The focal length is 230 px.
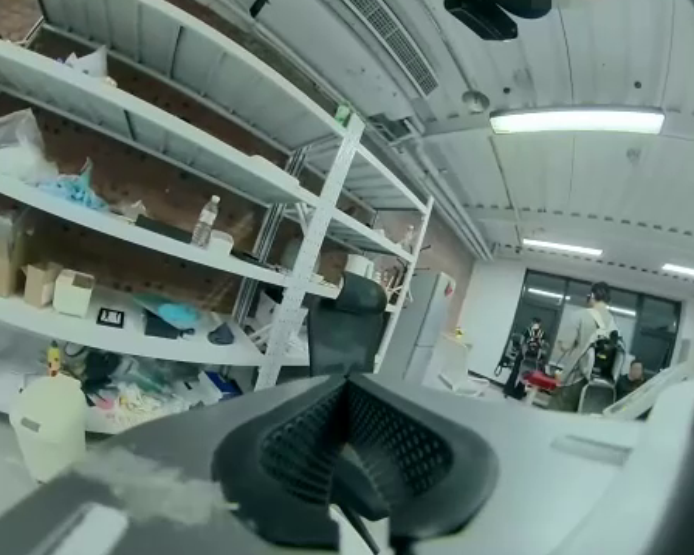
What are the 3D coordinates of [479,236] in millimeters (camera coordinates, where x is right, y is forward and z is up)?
(2067, 3350, 609)

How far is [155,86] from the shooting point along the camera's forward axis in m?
0.831

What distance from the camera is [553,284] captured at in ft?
11.996

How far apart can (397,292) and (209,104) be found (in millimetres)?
1977

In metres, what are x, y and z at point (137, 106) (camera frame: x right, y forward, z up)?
(-0.693, 0.483, 0.550)

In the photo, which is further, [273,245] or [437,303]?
[437,303]

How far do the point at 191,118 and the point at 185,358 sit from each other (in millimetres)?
1316

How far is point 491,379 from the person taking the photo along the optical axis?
3.927 meters

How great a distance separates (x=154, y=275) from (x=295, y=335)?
92.4 cm

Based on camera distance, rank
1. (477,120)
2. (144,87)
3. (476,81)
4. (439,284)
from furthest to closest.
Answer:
(439,284) > (477,120) > (476,81) > (144,87)

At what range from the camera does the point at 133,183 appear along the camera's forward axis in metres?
0.946

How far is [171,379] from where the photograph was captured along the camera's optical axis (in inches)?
40.93

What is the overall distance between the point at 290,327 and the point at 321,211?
1.964ft

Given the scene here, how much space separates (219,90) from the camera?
935mm

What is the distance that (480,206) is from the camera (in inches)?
123.84

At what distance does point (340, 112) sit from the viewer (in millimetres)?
1088

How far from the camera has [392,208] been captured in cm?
197.5

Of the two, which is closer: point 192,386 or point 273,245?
point 192,386

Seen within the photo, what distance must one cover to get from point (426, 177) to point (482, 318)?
3.301 metres

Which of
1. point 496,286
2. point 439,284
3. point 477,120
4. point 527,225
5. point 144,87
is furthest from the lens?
point 496,286

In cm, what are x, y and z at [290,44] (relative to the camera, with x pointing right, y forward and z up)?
(-37.9, 113.7, 160.2)

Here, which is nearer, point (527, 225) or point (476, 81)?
point (476, 81)

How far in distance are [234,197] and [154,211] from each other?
50.0cm
